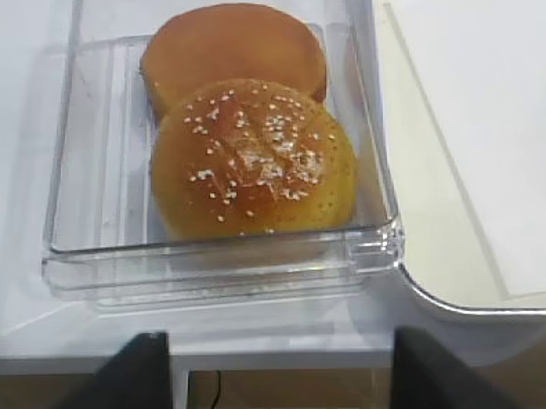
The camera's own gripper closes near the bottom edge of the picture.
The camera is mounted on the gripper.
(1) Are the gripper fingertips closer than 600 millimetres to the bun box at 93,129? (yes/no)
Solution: Yes
